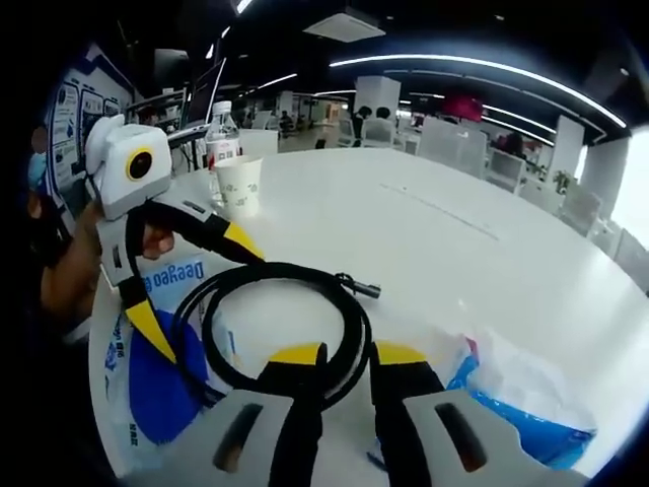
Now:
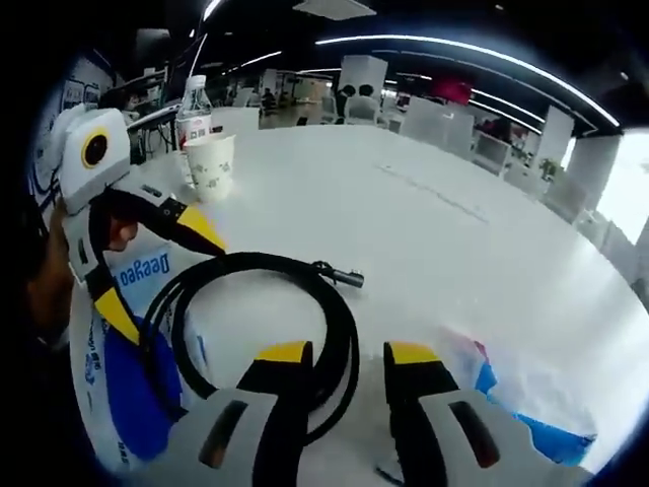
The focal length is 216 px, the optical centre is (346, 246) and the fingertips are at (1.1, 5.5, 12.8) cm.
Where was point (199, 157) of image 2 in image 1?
[229, 178]
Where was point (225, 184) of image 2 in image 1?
[253, 202]
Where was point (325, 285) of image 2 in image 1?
[344, 294]
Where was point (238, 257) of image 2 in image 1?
[267, 266]
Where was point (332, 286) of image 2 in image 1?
[351, 295]
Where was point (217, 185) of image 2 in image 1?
[245, 203]
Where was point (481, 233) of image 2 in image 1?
[491, 248]
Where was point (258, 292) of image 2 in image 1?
[283, 297]
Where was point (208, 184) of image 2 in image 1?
[237, 202]
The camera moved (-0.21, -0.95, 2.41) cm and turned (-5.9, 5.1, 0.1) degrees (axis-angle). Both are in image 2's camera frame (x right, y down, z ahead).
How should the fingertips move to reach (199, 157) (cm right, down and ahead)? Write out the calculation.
Same point in image 1: (229, 178)
Lens distortion: too large to triangulate
Depth ≈ 19.3 cm
Right of the camera ≈ -17.3 cm
Down from the camera ≈ -10.4 cm
Offset = (right, down, depth) − fingertips = (-17.3, -10.4, 19.3) − (1.1, 5.5, 12.8) = (-18.4, -15.9, 6.5) cm
Would the fingertips close on that exact spot? no
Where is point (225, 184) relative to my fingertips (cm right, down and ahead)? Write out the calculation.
Same point in image 1: (253, 202)
Lens distortion: too large to triangulate
Depth ≈ 24.1 cm
Right of the camera ≈ -15.8 cm
Down from the camera ≈ -8.2 cm
Offset = (right, down, depth) − fingertips = (-15.8, -8.2, 24.1) − (1.1, 5.5, 12.8) = (-16.9, -13.7, 11.3) cm
Would the fingertips close on that exact spot? no
